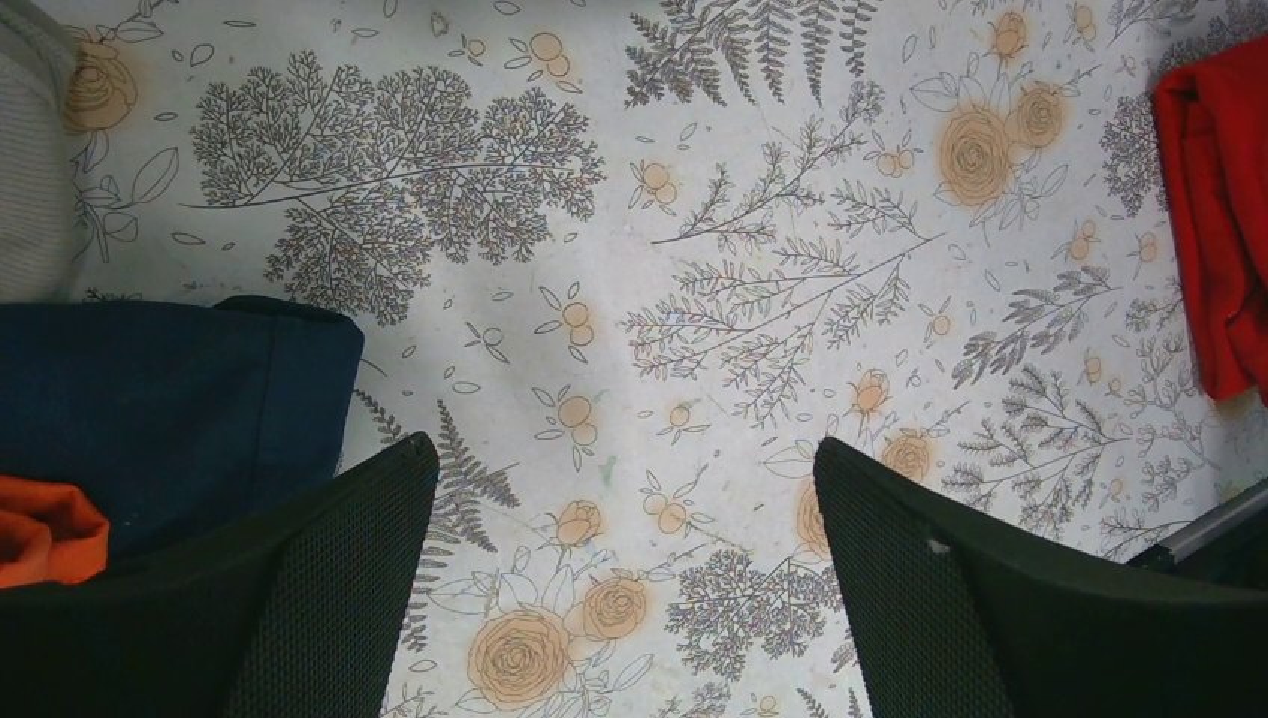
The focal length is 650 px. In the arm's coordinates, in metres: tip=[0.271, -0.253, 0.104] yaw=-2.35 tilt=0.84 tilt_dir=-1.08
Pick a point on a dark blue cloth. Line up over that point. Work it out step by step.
Dark blue cloth: at (174, 403)
Where the gripper would land: (549, 394)
Gap right in the image ≈ -0.114 m
Gap up in the image ≈ 0.004 m
Image right, in the arm's axes = (cos(yaw), sin(yaw)) = (cos(-2.35), sin(-2.35)) = (-0.703, -0.711)
Image up, in the arm's axes = (-sin(yaw), cos(yaw)) = (0.711, -0.703)
Move = gap right * image right + gap up * image up = -0.114 * (-0.703, -0.711) + 0.004 * (0.711, -0.703) = (0.083, 0.078) m
Goal = tip + move = (0.271, -0.253) + (0.083, 0.078) = (0.354, -0.175) m
Distance to move = sqrt(0.083^2 + 0.078^2) = 0.114 m
Lined up to begin with (within 0.02 m)? 0.114 >= 0.02, so no
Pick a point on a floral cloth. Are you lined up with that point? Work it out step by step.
Floral cloth: at (702, 232)
Where the gripper would land: (549, 394)
Gap right in the image ≈ 0.060 m
Gap up in the image ≈ 0.063 m
Image right, in the arm's axes = (cos(yaw), sin(yaw)) = (cos(-2.35), sin(-2.35)) = (-0.703, -0.711)
Image up, in the arm's axes = (-sin(yaw), cos(yaw)) = (0.711, -0.703)
Move = gap right * image right + gap up * image up = 0.060 * (-0.703, -0.711) + 0.063 * (0.711, -0.703) = (0.003, -0.087) m
Goal = tip + move = (0.271, -0.253) + (0.003, -0.087) = (0.274, -0.340) m
Distance to move = sqrt(0.003^2 + (-0.087)^2) = 0.087 m
Lined up (within 0.02 m)? 0.087 >= 0.02, so no
